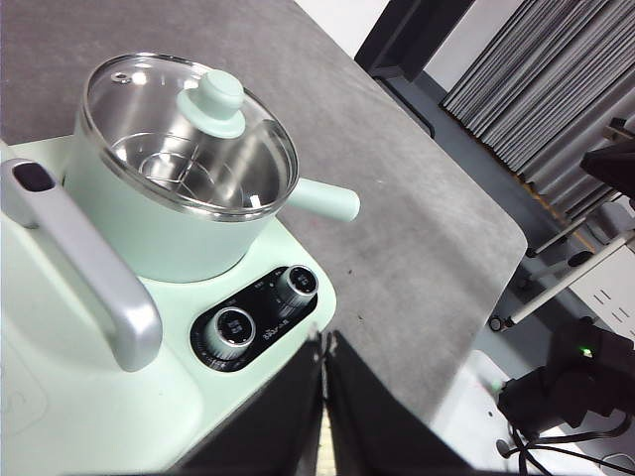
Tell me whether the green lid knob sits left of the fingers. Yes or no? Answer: Yes.
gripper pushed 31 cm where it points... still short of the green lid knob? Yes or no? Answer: No.
